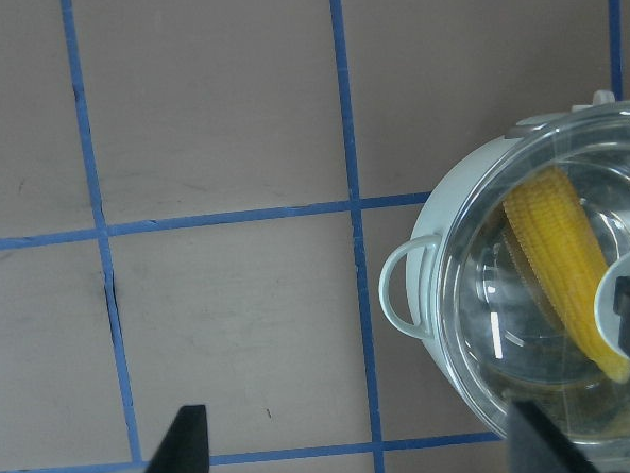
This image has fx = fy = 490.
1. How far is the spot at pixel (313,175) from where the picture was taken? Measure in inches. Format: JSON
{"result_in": 17.7}
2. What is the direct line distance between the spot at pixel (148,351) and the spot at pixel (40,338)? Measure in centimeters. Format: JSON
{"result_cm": 10.5}
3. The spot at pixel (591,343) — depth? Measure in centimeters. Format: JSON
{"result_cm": 37.4}
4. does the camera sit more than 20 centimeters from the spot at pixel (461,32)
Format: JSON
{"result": true}
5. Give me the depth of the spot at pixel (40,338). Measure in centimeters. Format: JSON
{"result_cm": 47.6}
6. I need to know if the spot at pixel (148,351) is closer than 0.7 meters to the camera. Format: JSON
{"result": true}
